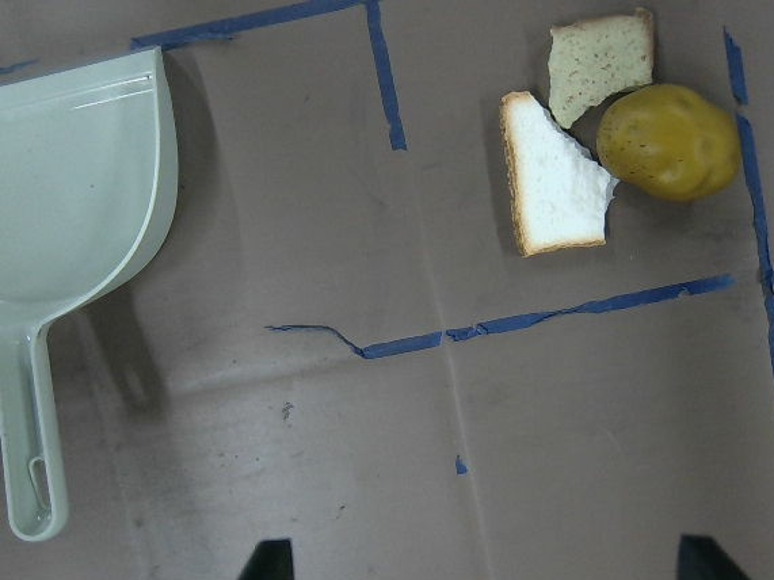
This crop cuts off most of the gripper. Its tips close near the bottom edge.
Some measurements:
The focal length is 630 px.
Determine if the end effector, advanced 47 cm along its pointing direction, would still be short of the white dustpan at 88,148. (yes/no)
Answer:
no
Looking down the gripper's axis, how far ahead of the tips is the white bread slice at 561,190, in cm? Just the number.
Answer:
28.0
Is the gap between the fingertips and the handle at 37,504 smaller than 83 cm? (yes/no)
Answer:
yes
quick check: the white bread slice at 561,190 left or right of the tool tip
Answer:
right
If you want to line up with the white dustpan at 88,148, is it a left or a right move?
Answer:
left
